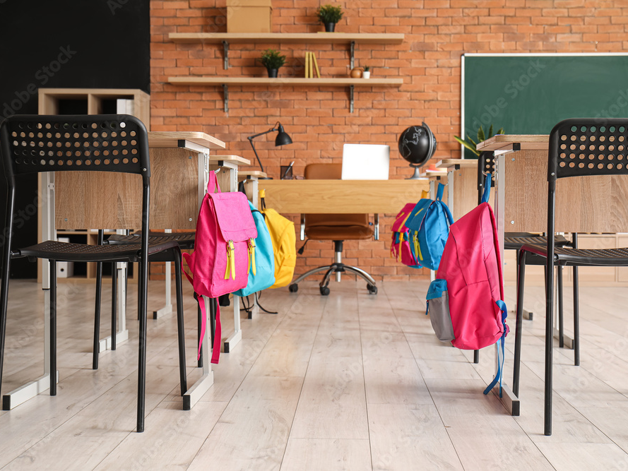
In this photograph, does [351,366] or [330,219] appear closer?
[351,366]

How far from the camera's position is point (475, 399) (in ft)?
5.73

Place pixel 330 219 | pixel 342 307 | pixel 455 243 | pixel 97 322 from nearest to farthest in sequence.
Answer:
pixel 455 243 → pixel 97 322 → pixel 342 307 → pixel 330 219

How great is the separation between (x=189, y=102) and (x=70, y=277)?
6.00ft

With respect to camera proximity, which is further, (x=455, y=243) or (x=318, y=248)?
(x=318, y=248)

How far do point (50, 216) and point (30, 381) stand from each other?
0.57 metres

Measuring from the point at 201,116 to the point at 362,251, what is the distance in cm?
188

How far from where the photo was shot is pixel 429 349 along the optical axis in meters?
2.39

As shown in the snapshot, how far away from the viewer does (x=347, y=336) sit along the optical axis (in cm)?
263

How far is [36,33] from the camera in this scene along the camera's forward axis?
472 cm

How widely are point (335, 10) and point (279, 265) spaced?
282cm

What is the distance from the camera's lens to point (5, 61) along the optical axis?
4726mm

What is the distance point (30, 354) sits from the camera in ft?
7.31

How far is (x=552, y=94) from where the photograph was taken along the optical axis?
4.71 meters

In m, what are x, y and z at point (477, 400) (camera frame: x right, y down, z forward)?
(0.53, 0.53, 1.73)

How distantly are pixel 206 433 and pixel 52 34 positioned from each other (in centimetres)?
448

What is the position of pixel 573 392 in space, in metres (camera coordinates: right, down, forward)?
(0.87, 0.53, 1.81)

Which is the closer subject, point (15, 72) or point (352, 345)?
point (352, 345)

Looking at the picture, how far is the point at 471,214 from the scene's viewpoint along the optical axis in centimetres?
170

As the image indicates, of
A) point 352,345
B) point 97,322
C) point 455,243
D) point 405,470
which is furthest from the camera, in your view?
point 352,345

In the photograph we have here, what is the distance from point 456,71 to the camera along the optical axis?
4.74m

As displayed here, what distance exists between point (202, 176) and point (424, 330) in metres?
1.47

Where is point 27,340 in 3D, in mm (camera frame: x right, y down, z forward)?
(-1318, 482, 2469)
